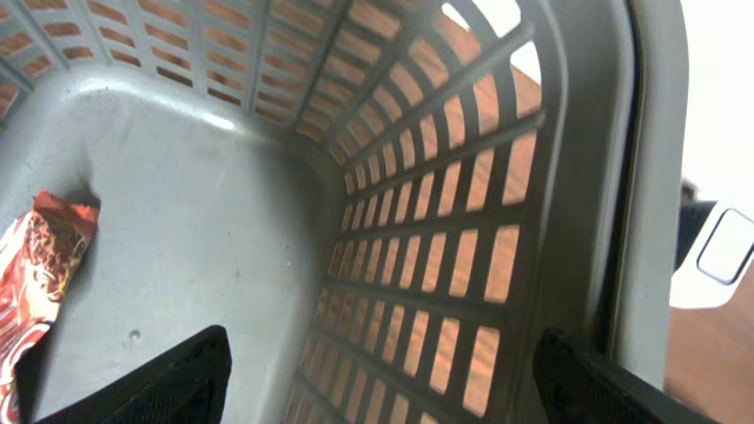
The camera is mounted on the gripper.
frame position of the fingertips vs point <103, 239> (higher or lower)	Lower.
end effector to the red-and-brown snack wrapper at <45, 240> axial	0.130 metres.
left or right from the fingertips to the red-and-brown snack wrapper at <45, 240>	Left.
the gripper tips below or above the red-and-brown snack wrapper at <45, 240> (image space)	Below.
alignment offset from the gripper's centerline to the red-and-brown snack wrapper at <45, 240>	Left by 0.205 metres / down by 0.046 metres.
